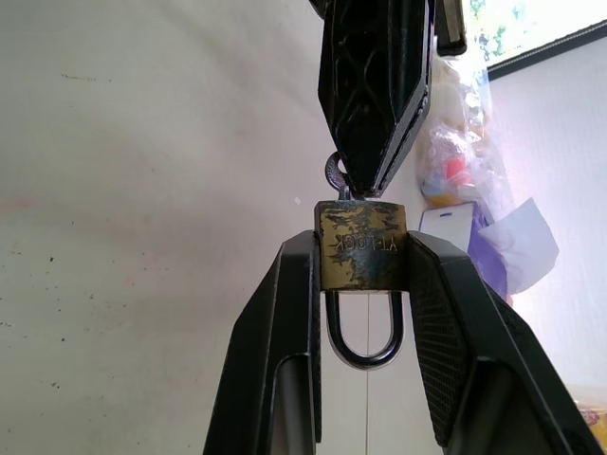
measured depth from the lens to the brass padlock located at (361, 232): 10 cm
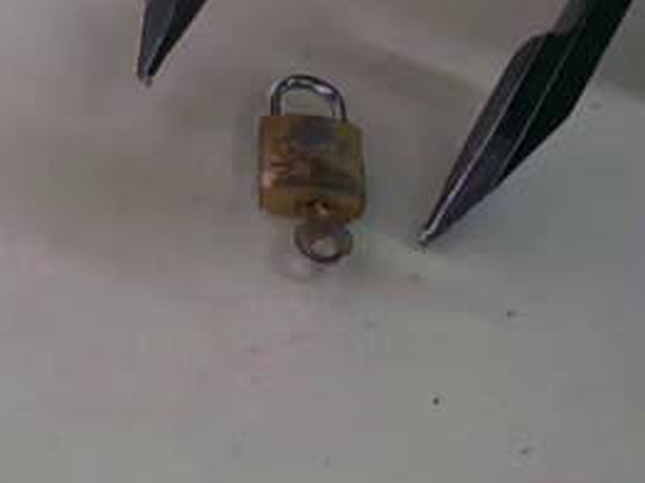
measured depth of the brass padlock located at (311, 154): 22 cm
